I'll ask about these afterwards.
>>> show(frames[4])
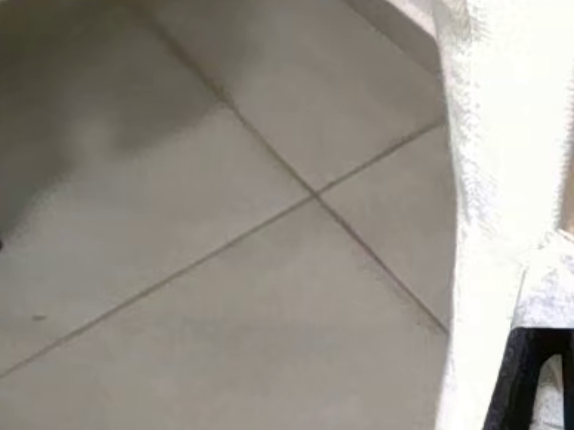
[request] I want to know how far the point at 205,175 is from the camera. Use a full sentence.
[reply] Seen from the camera, the point at 205,175 lies at a depth of 140 cm.
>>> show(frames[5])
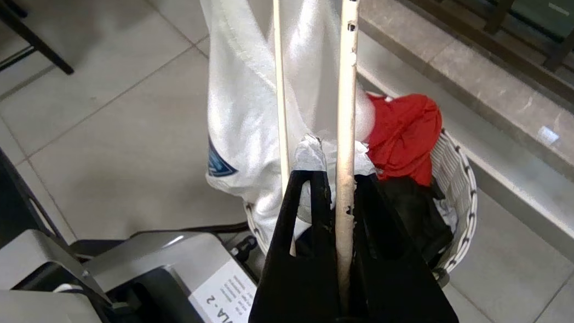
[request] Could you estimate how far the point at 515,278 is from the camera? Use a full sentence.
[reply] The point at 515,278 sits 77 cm from the camera.
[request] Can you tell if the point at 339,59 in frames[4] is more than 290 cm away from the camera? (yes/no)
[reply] no
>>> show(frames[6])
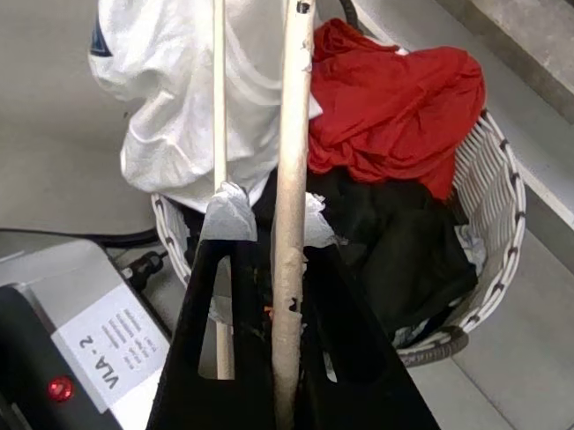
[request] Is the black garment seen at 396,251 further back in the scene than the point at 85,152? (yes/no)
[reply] no
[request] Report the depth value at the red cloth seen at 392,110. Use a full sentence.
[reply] The distance between the lens and the red cloth seen at 392,110 is 58 cm.
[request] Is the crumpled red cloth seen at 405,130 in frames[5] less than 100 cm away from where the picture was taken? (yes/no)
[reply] yes
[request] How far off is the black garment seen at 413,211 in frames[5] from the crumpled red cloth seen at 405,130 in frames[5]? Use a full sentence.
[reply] The vector from the crumpled red cloth seen at 405,130 in frames[5] to the black garment seen at 413,211 in frames[5] has a length of 13 cm.
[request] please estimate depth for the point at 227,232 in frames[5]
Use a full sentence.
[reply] In camera coordinates, the point at 227,232 in frames[5] has a depth of 90 cm.
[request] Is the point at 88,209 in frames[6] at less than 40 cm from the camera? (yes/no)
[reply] no
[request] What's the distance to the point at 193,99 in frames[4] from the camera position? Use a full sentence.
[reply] Looking through the camera, the point at 193,99 in frames[4] is about 150 cm away.
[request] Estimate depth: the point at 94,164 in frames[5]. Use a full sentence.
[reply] The camera is separated from the point at 94,164 in frames[5] by 112 cm.
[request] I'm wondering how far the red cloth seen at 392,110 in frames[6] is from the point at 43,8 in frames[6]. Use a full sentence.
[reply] The distance from the point at 43,8 in frames[6] to the red cloth seen at 392,110 in frames[6] is 81 cm.
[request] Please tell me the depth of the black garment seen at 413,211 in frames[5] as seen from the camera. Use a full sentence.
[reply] Judging by eye, the black garment seen at 413,211 in frames[5] is 55 cm from the camera.
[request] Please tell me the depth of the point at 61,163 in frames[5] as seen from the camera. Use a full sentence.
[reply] The point at 61,163 in frames[5] has a depth from the camera of 114 cm.
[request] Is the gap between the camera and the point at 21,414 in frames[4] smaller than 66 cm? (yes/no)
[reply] no
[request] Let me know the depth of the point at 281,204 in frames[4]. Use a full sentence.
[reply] The picture puts the point at 281,204 in frames[4] at a depth of 131 cm.
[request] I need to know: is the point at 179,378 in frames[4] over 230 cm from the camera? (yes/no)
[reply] no
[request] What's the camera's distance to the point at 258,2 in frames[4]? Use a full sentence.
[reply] The point at 258,2 in frames[4] sits 160 cm from the camera.
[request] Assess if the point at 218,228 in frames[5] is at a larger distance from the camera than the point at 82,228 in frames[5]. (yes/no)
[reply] no
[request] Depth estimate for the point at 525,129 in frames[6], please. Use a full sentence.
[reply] The point at 525,129 in frames[6] has a depth from the camera of 84 cm.
